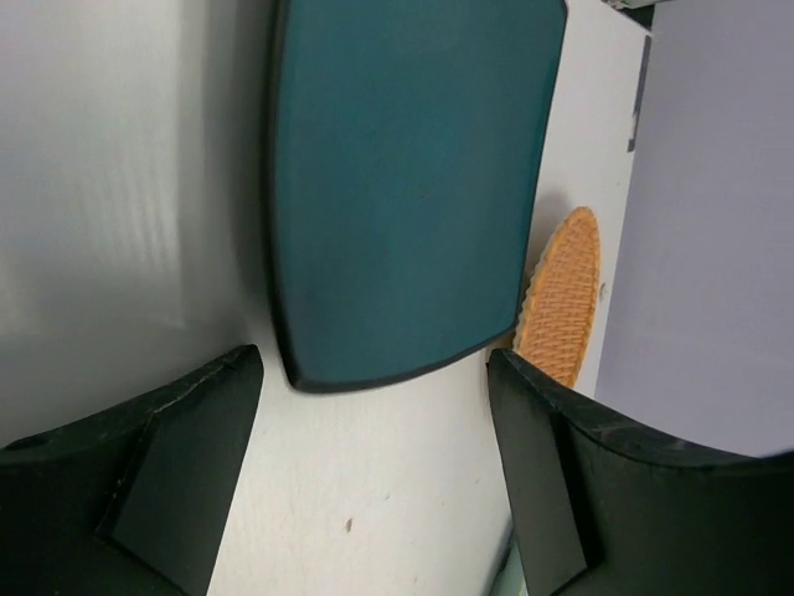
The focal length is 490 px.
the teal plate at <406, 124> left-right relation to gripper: right
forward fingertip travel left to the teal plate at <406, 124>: 7.1 cm
